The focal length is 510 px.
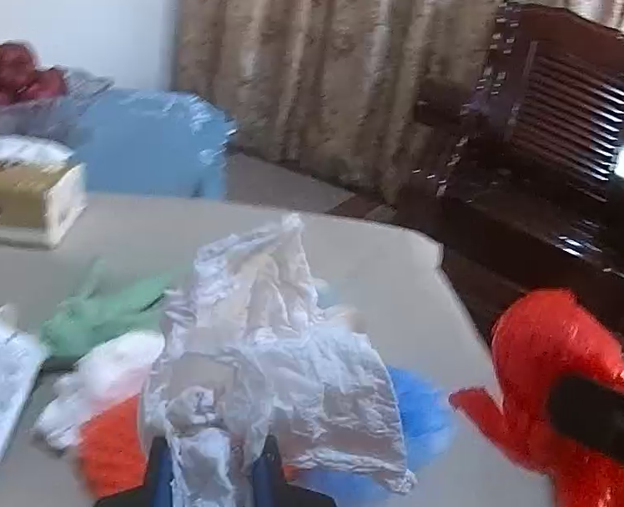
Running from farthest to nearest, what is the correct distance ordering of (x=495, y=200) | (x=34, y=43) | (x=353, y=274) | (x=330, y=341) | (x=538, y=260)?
(x=34, y=43) → (x=495, y=200) → (x=538, y=260) → (x=353, y=274) → (x=330, y=341)

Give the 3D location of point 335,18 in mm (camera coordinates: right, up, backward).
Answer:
(136, 990, -2005)

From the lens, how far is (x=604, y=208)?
1.524 m

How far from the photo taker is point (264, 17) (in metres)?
2.116

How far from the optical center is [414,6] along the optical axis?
1.842 metres

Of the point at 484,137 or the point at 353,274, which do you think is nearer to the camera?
the point at 353,274

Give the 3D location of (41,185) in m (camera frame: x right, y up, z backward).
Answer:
(-0.225, 0.063, -0.387)

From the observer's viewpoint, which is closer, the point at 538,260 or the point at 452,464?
the point at 452,464

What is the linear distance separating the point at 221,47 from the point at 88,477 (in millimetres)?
2354

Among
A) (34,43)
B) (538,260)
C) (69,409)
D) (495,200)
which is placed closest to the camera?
(69,409)

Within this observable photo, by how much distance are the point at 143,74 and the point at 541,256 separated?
6.671 feet

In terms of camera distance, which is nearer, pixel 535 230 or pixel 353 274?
pixel 353 274

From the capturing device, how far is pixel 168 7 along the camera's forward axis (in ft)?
7.611

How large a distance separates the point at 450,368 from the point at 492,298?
95.2 centimetres

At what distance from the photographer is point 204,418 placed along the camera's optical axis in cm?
10.7

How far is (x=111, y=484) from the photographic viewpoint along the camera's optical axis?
7.89 inches

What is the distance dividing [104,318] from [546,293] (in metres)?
0.268

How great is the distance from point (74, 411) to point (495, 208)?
1187 millimetres

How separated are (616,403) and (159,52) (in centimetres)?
266.3

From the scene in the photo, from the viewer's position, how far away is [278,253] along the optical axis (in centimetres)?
12.5

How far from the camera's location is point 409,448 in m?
0.249

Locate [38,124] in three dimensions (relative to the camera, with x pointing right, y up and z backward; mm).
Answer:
(-333, 173, -564)

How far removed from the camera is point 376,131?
6.875 ft
